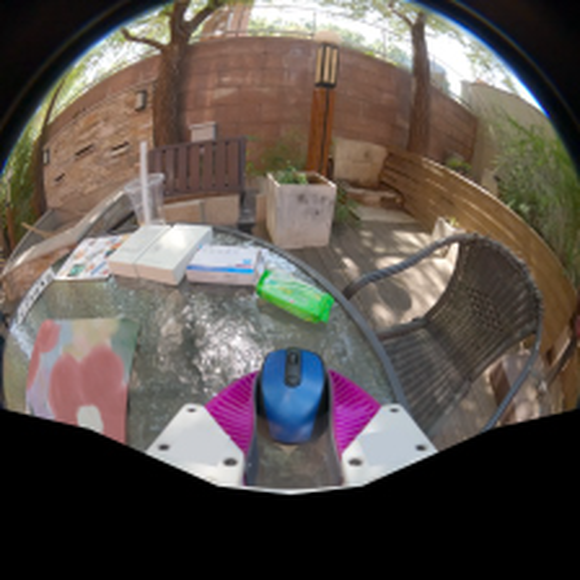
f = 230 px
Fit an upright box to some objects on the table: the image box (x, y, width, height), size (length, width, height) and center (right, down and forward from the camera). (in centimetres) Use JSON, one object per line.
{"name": "green plastic packet", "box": [256, 269, 78, 52], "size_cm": [9.2, 4.2, 2.0], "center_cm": [0.4, 1.0, 26.7]}

